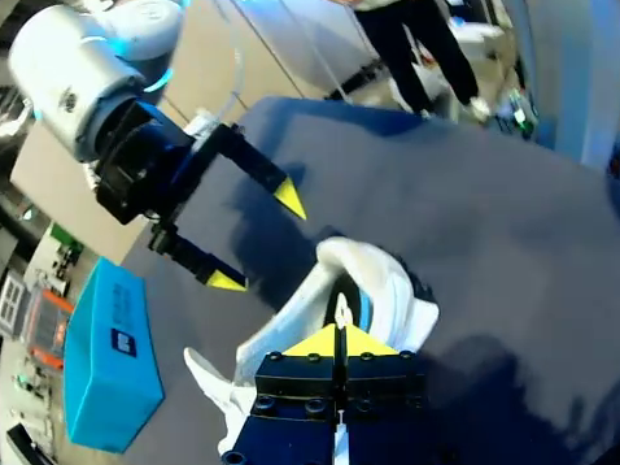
- So how far away from us is the point at <193, 346> in this picture?
- 39.2 cm.
- Let me know the depth of the point at <454, 134>.
- 32.3 cm.
- Please determine how far apart the point at <286, 296> and the point at <193, 346> are.
- 19.8 cm.
- Check: the point at <160, 107> nearer than 70 cm to camera?
- No.
